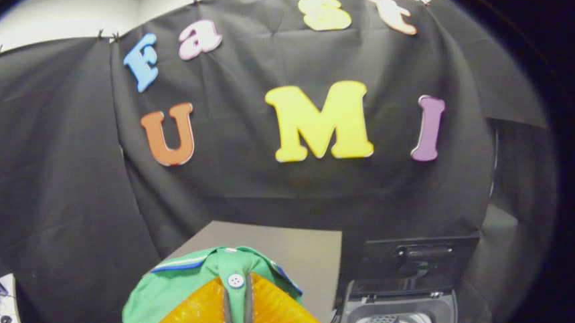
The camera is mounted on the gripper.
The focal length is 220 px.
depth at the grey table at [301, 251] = 44.9 cm
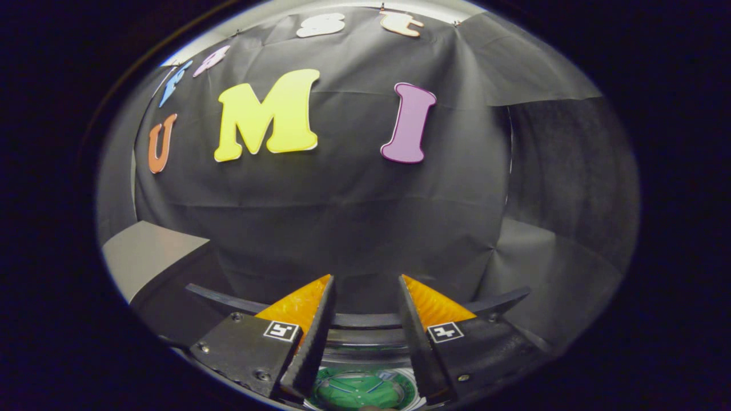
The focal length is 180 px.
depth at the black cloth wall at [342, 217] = 56.5 cm
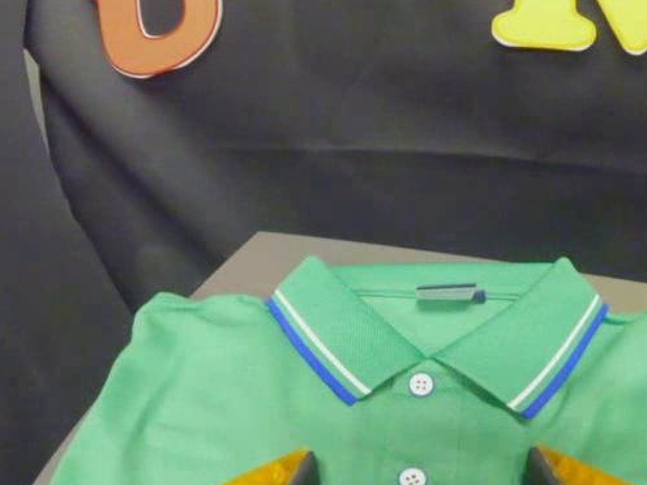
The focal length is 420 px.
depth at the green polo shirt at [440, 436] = 12.9 cm
